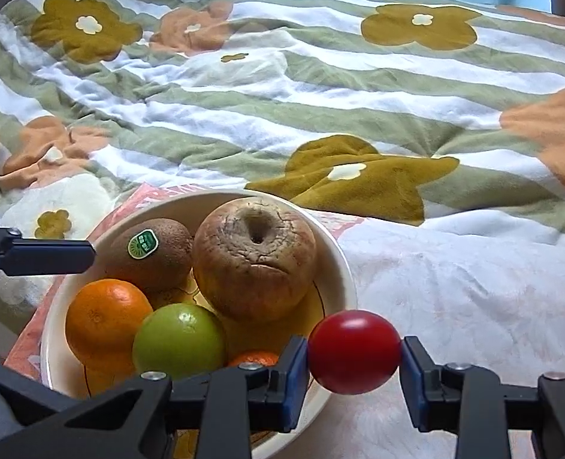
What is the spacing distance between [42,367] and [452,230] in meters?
0.471

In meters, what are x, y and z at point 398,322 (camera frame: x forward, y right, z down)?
(0.258, 0.069, 0.056)

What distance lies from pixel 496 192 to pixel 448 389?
1.715 feet

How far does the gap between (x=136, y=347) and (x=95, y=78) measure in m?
0.940

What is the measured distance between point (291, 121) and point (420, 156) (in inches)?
9.03

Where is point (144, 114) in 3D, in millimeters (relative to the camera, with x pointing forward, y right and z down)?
(881, -291, -237)

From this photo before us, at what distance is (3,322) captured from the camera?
24.04 inches

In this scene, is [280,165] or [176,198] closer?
[176,198]

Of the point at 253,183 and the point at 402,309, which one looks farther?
the point at 253,183

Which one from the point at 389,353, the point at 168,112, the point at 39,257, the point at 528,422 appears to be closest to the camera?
the point at 528,422

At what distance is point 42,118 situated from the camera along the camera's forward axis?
2.901ft

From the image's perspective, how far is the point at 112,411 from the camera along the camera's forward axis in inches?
3.24

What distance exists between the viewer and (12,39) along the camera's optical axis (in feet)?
3.095

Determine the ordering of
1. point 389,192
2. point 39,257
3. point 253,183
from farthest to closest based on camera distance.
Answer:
point 253,183
point 389,192
point 39,257

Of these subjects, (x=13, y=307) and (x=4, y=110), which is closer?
(x=13, y=307)

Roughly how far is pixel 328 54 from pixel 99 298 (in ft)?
2.525

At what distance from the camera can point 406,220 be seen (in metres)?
0.561

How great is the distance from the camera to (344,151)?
0.673 meters

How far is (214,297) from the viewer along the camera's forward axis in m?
0.238

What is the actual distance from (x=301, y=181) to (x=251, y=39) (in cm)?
51.0

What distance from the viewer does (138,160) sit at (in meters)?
0.775

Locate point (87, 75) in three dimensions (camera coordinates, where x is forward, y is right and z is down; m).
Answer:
(0.977, -0.489, -0.373)

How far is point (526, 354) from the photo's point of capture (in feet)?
0.738
